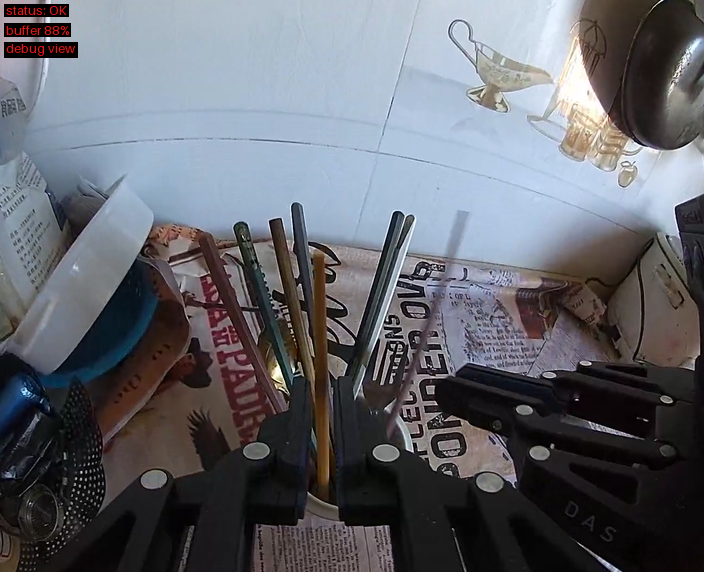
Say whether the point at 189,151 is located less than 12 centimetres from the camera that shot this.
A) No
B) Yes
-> A
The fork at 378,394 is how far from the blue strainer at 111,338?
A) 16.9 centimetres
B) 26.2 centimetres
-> B
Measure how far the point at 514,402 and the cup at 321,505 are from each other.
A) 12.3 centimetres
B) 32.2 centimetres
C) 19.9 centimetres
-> A
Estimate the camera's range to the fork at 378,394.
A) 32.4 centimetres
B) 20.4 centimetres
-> A
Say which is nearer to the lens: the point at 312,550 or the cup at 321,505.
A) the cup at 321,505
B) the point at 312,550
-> A
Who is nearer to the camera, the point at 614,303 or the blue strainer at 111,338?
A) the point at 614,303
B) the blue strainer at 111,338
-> B
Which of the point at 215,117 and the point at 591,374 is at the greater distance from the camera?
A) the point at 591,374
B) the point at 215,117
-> B
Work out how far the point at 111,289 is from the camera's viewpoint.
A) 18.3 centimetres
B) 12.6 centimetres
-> A
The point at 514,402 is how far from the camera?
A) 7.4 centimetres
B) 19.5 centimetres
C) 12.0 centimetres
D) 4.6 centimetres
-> C
